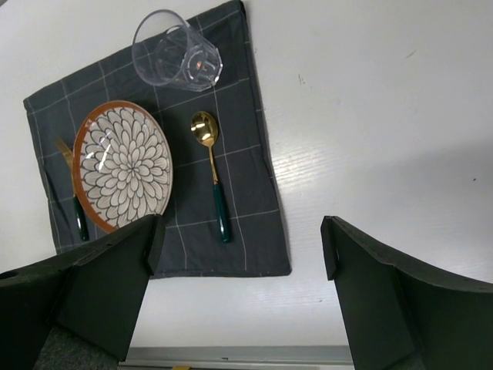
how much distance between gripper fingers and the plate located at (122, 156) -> ~0.401 metres
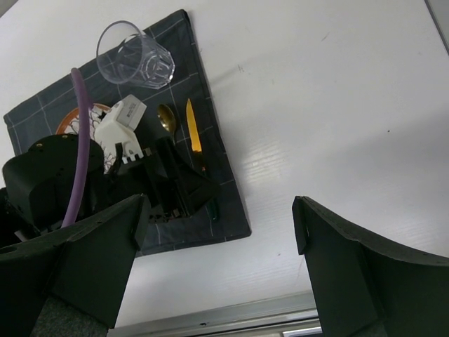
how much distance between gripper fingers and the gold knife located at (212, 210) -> ~0.282 metres
